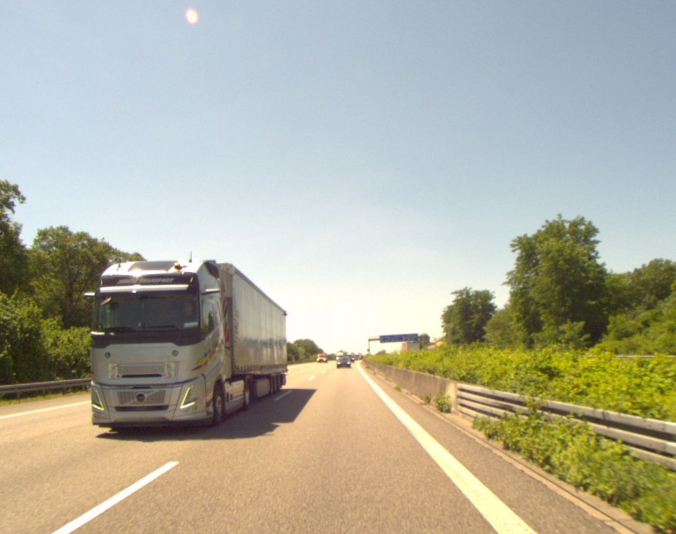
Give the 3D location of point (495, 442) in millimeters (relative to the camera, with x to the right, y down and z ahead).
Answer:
(2748, 3047, 9293)

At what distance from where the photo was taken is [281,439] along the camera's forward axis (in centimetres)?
1077

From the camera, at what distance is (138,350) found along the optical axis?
11367 millimetres

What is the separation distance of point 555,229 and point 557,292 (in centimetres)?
1404

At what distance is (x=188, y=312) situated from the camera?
12477 mm

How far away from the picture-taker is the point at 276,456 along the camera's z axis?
8.92 m

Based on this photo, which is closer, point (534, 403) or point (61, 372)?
point (534, 403)

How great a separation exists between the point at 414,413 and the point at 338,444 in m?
5.12

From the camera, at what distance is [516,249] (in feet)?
259

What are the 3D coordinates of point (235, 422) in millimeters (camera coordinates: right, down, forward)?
(-2638, 4010, 13928)

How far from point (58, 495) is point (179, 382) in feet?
14.9

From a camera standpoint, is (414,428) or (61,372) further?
(61,372)

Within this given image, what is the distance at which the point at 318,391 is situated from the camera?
24543mm

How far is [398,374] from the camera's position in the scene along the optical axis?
98.4 feet

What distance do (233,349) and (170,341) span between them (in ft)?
10.3

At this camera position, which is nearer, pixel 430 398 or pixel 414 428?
pixel 414 428

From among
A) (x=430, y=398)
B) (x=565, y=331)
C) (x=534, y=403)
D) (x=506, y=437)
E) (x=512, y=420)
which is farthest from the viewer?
(x=565, y=331)

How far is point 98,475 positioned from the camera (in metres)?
7.82

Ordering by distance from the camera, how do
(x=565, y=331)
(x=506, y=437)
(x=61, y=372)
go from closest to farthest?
(x=506, y=437)
(x=61, y=372)
(x=565, y=331)

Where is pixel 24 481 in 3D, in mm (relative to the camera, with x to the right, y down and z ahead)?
(-4450, 3042, 7573)

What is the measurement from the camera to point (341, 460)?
8.44m

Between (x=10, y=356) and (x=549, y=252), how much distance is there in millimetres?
58452

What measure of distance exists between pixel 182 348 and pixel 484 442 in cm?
627
